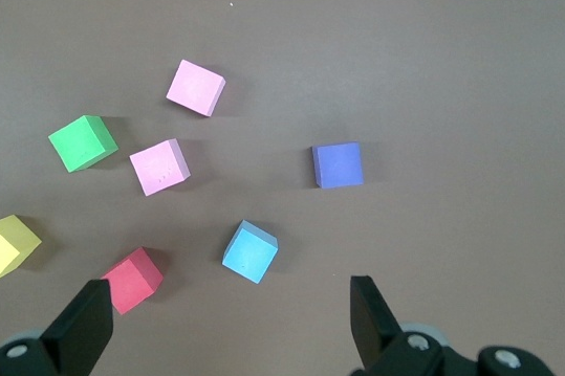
(1) The light blue cube at 252,249 doesn't move. Which way, right or left, does the red block at 135,277 need to travel in the image to reach it?
A) left
B) right
Solution: B) right
(2) I need the light blue cube at 252,249 at the small yellow foam cube at 5,242. Do I move it left or right in the picture?
A) right
B) left
Solution: B) left
(3) Is the light blue cube at 252,249 on the right-hand or left-hand side of the green block at 84,142 in this picture?
A) right
B) left
Solution: A) right
(4) Considering only width, is the green block at 84,142 narrow enough to pass between fingers opened to 0.1 m?
A) Yes
B) No
Solution: A) Yes
